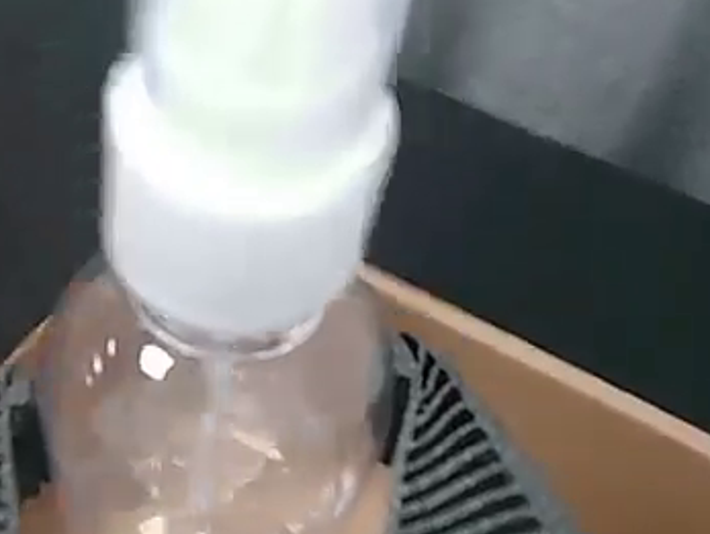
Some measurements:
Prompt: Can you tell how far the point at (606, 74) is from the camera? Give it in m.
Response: 0.484

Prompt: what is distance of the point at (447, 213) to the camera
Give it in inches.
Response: 12.4

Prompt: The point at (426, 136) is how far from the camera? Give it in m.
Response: 0.339

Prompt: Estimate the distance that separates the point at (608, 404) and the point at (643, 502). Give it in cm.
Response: 2.9

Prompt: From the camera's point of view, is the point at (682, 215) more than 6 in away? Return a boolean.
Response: True

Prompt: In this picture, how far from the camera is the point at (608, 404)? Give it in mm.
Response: 215

